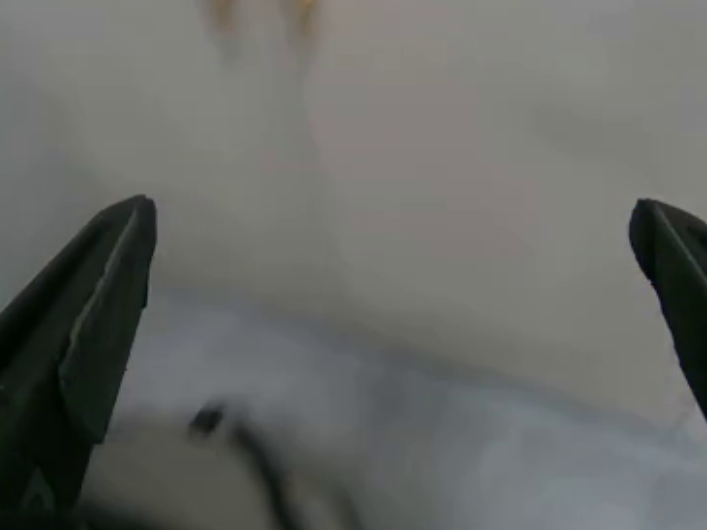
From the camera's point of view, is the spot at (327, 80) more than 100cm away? no
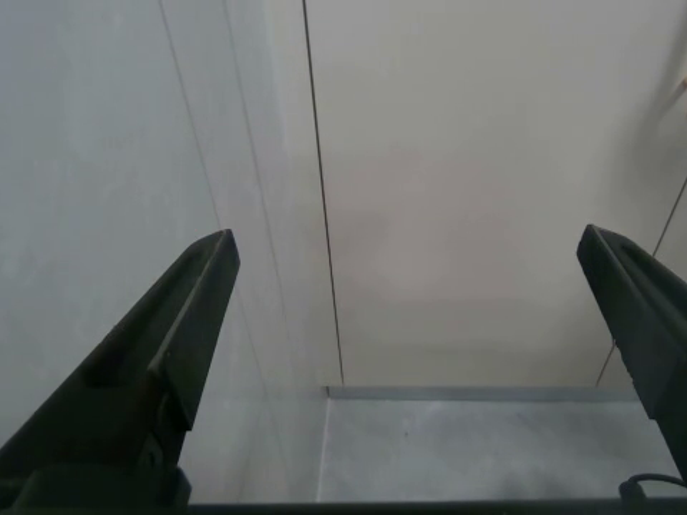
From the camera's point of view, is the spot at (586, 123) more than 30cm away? yes
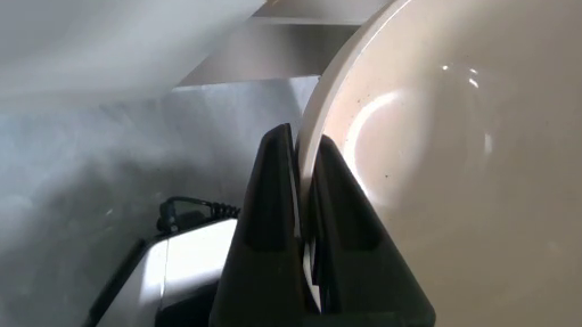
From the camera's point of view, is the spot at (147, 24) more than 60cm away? no
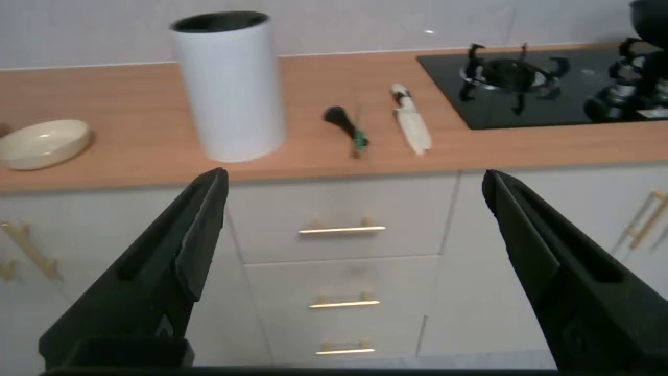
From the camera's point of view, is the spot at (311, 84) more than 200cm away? no
